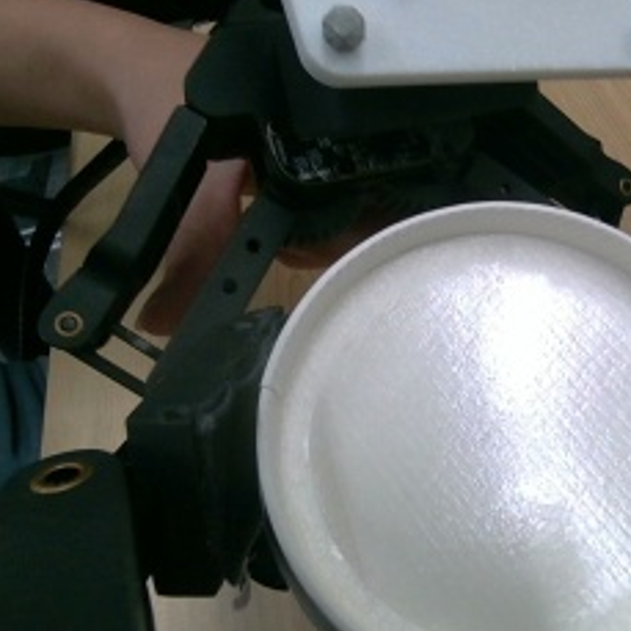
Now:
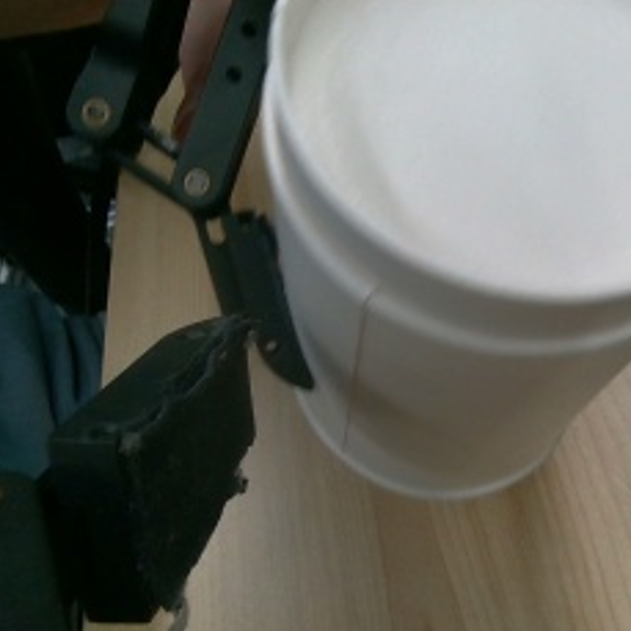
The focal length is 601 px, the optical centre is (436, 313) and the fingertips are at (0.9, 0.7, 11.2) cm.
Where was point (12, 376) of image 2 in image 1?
out of view
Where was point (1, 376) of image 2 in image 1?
out of view
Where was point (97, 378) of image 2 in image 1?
[38, 433]
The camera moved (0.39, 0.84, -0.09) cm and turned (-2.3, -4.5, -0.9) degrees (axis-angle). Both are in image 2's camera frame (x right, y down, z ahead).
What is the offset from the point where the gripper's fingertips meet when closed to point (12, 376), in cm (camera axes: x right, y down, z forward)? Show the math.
In image 1: out of view, so can't triangulate
Depth ≈ 26.6 cm
Right of the camera ≈ -19.0 cm
Down from the camera ≈ 2.8 cm
From the fingertips = (right, down, depth) - fingertips = (-19.0, 2.8, 26.6) - (0.9, 0.7, 11.2) = (-19.9, 2.1, 15.4) cm
If I closed now, would that point be between the fingertips? no
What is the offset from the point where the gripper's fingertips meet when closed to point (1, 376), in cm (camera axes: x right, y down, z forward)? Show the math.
In image 1: out of view, so can't triangulate
Depth ≈ 26.7 cm
Right of the camera ≈ -19.6 cm
Down from the camera ≈ 2.8 cm
From the fingertips = (right, down, depth) - fingertips = (-19.6, 2.8, 26.7) - (0.9, 0.7, 11.2) = (-20.5, 2.1, 15.5) cm
If I closed now, would that point be between the fingertips? no
